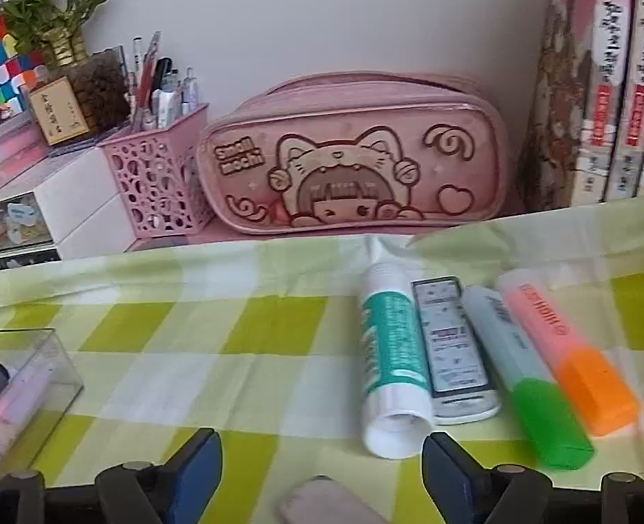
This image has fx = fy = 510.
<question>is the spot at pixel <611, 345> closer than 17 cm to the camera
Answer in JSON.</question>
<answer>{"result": false}</answer>
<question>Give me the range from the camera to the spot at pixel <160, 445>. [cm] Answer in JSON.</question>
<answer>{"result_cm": 23.1}</answer>
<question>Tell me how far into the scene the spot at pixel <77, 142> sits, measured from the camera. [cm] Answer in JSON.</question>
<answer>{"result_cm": 41.8}</answer>
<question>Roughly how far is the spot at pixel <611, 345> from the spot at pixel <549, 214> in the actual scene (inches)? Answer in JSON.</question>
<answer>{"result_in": 3.0}</answer>
